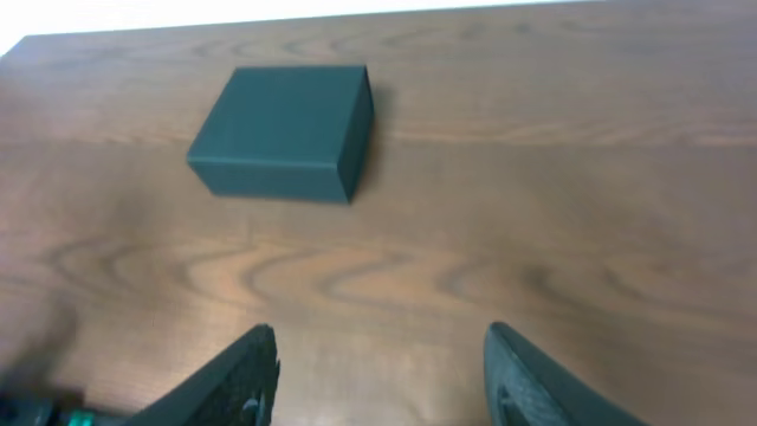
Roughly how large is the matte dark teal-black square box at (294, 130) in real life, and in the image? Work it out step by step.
Actual span ~ 21.9 cm
Opposite edges: (203, 125), (368, 135)
Span in the image = sqrt((368 - 203)**2 + (135 - 125)**2) = 165 px
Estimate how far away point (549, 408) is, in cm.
6.2
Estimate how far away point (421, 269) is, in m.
0.440
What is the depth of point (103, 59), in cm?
79.4
